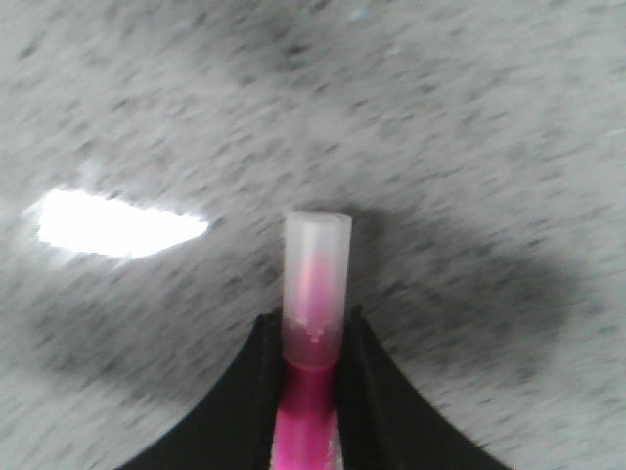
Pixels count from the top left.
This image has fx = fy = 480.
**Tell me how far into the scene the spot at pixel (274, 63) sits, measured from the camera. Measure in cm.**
Approximately 11.2 cm.

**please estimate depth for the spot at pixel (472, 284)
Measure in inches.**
5.1 in.

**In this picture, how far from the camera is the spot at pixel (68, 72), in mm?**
About 107 mm from the camera.

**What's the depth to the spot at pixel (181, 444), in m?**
The depth is 0.066 m.

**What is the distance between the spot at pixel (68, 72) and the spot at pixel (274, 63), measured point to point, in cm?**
About 4.5 cm, straight-line.

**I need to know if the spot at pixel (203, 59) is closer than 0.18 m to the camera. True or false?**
True.

